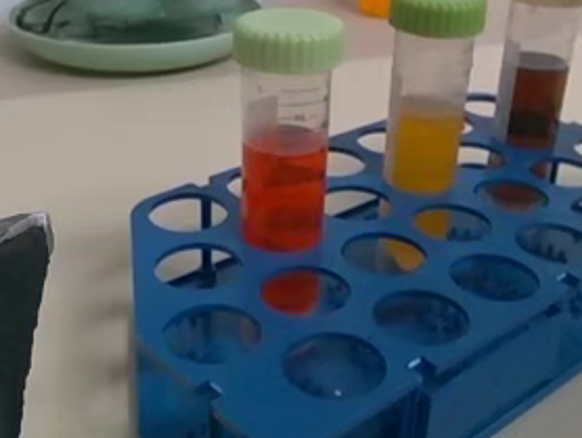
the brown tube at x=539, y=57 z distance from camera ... 34.3 cm.
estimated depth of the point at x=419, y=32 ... 28.8 cm.
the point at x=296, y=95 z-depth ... 25.3 cm.
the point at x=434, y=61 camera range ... 29.3 cm.
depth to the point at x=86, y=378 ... 28.7 cm.
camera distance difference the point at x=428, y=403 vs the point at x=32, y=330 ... 14.1 cm.
